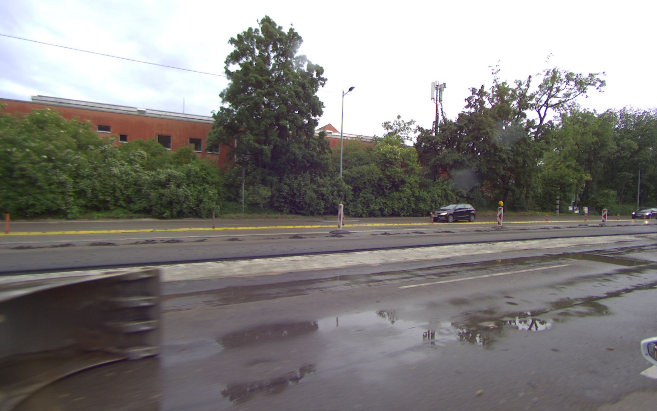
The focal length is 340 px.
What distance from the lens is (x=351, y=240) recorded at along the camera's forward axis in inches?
468

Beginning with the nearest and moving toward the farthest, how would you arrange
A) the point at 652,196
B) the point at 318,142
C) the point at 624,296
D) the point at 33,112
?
the point at 624,296, the point at 33,112, the point at 318,142, the point at 652,196

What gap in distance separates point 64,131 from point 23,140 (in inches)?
131

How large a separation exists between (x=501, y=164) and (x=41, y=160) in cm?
4045

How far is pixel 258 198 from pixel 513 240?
15.9 metres

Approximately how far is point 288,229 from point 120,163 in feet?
43.7

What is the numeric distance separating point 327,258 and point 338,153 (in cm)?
1902

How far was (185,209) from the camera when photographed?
21.5 m

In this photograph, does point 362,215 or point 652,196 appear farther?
point 652,196

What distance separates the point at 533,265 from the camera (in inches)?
332

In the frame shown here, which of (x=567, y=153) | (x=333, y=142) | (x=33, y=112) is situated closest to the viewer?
(x=33, y=112)

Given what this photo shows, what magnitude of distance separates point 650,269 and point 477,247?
4.33 metres

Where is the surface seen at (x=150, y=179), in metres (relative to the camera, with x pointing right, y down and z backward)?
(-10.99, -1.63, -20.47)

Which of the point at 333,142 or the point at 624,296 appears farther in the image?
the point at 333,142

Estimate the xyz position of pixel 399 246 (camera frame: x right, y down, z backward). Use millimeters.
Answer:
(2263, 1240, -11181)

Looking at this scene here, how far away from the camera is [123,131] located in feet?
89.1

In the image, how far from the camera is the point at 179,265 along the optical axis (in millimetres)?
7582

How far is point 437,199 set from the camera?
32.7 meters

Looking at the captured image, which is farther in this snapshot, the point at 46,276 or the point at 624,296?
the point at 46,276

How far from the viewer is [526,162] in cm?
3514

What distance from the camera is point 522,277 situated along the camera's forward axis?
7.16 metres

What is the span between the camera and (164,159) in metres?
22.6

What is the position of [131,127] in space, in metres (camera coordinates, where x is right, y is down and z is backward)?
(-16.21, -6.29, -27.38)
